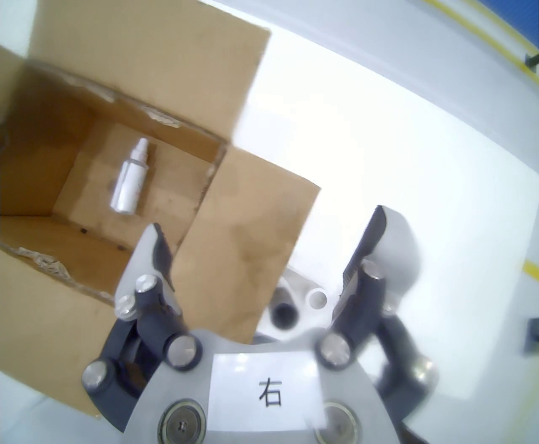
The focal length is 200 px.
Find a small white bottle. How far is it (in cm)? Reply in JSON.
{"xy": [133, 170], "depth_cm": 34.2}
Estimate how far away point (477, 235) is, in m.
0.427
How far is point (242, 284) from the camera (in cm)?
23.4
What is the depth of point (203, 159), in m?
0.389
